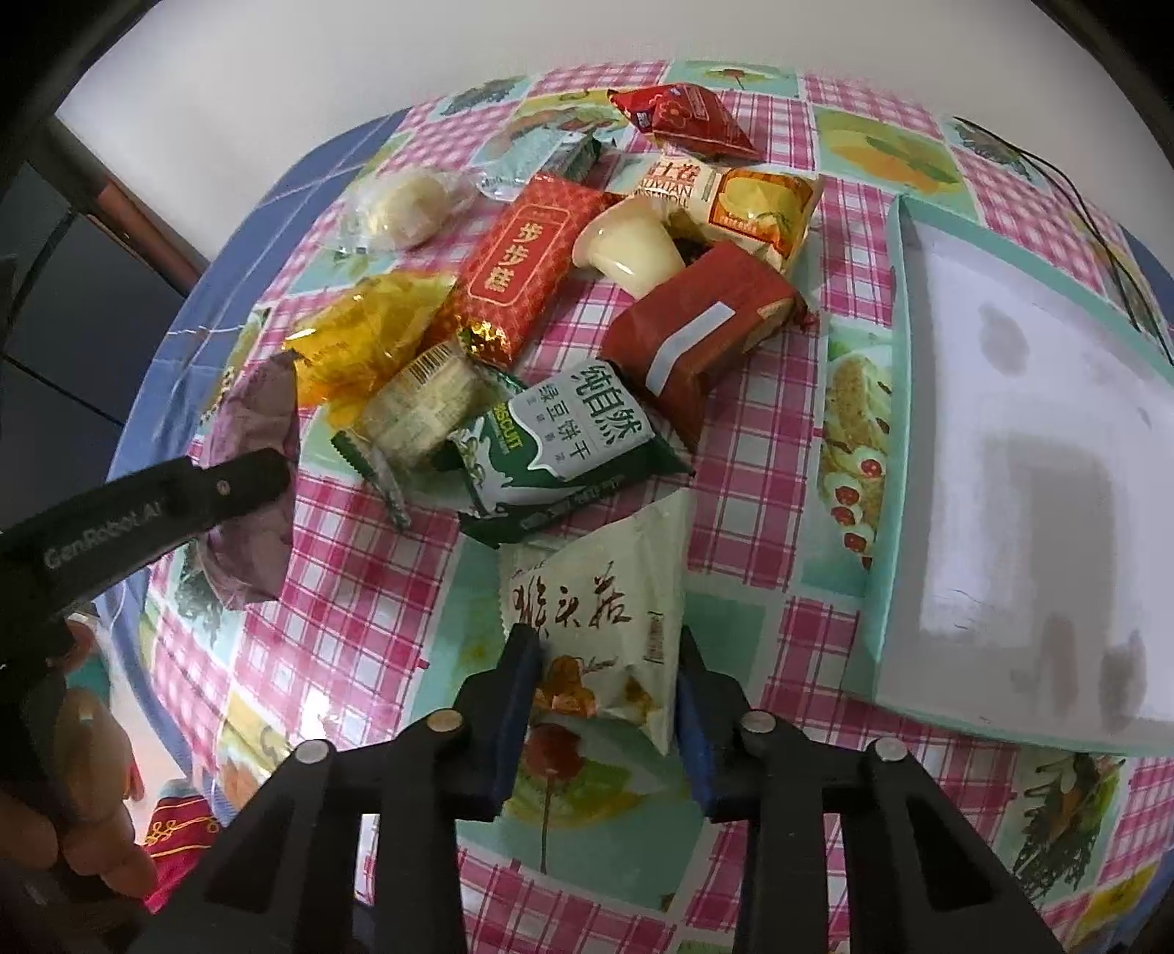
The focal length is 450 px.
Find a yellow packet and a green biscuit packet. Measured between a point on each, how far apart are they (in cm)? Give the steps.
Yellow packet: at (366, 338), depth ≈ 17.4 cm
Green biscuit packet: at (557, 448), depth ≈ 14.4 cm
Difference across the image ≈ 10.8 cm
Depth difference = 17.4 - 14.4 = 3.0 cm
Distance = sqrt(difference across the image^2 + depth difference^2) = sqrt(10.8^2 + 3.0^2) = 11.2 cm
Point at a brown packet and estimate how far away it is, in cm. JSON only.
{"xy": [704, 323], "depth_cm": 14.8}
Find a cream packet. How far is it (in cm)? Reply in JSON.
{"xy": [608, 624], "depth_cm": 10.3}
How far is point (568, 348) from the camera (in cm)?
18.7
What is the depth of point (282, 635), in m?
0.176
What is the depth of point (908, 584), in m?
0.129
